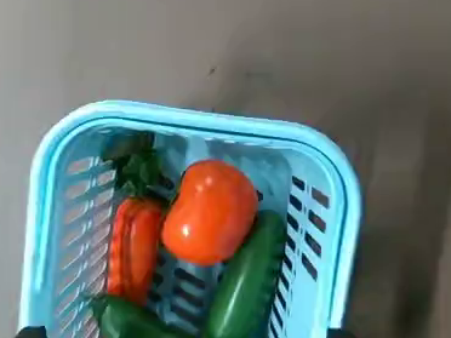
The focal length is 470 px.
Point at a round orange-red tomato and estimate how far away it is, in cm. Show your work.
Position in the image: (209, 213)
Edges: (190, 262), (233, 166)
Size in the image = sqrt((233 - 190)^2 + (262 - 166)^2) = 105 px
True size ≈ 8.3 cm
Depth = focal length * true size / size in the image = 470 * 8.3 / 105 = 37.2 cm
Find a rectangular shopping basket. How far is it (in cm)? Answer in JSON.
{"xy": [189, 118], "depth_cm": 27.5}
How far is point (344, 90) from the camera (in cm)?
42.3
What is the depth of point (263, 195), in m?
0.43
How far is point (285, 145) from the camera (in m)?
0.28
